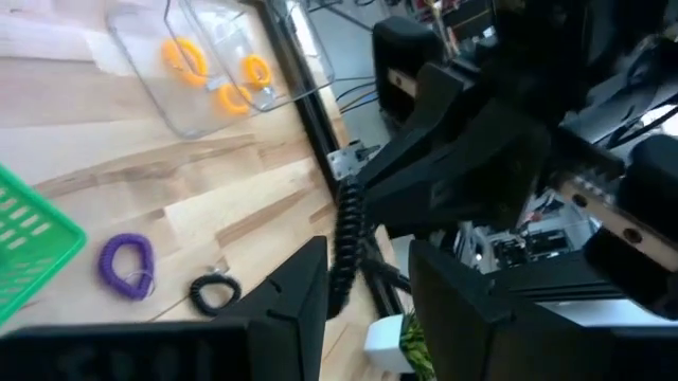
Should the arm shift up or down, in the image from its camera, to be aimed at the black spring keychain located at 217,278?
down
Measure how far the purple spring keychain located at 128,238 is from the gripper's fingertips. Answer in centimetres.
25.9 cm
Estimate how far the black spring keychain located at 217,278 sits to the left or right of the gripper tips. Answer in centimetres.
13.6 cm to the left
would 11 cm of forward travel leave the gripper short of the black spring keychain located at 217,278
Write 1 for yes and 0 for no.
1
